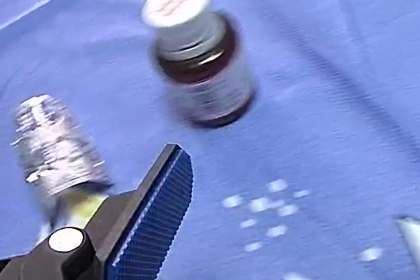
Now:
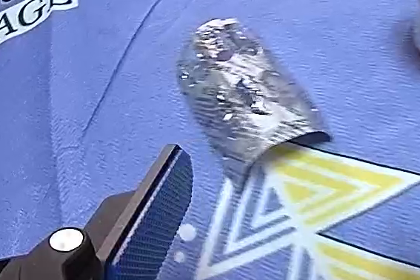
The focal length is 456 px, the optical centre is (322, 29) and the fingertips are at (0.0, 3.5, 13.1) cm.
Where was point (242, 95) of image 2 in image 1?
[41, 157]
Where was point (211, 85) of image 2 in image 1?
[22, 153]
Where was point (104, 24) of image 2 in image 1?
out of view
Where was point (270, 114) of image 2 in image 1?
[58, 169]
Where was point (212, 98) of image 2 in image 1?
[25, 162]
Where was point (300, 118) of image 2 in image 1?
[80, 170]
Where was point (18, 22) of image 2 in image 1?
out of view
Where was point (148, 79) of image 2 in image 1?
out of view
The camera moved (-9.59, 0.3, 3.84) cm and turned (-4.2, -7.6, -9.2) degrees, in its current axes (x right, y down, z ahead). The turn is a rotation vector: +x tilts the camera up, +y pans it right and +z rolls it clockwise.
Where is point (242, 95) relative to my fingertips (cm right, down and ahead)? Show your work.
In image 1: (41, 157)
Lens distortion: too large to triangulate
Depth ≈ 18.4 cm
Right of the camera = (x - centre x) · depth / focal length = (242 - 322) · 18.4 / 456 = -3.2 cm
Down from the camera = (y - centre y) · depth / focal length = (95 - 29) · 18.4 / 456 = 2.7 cm
Offset = (right, down, depth) - fingertips = (-3.2, 2.7, 18.4) - (0.0, 3.5, 13.1) = (-3.2, -0.8, 5.3) cm
Between the fingers? no
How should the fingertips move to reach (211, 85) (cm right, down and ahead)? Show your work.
In image 1: (22, 153)
Lens distortion: too large to triangulate
Depth ≈ 19.2 cm
Right of the camera = (x - centre x) · depth / focal length = (211 - 322) · 19.2 / 456 = -4.7 cm
Down from the camera = (y - centre y) · depth / focal length = (85 - 29) · 19.2 / 456 = 2.4 cm
Offset = (right, down, depth) - fingertips = (-4.7, 2.4, 19.2) - (0.0, 3.5, 13.1) = (-4.7, -1.1, 6.1) cm
Between the fingers? no
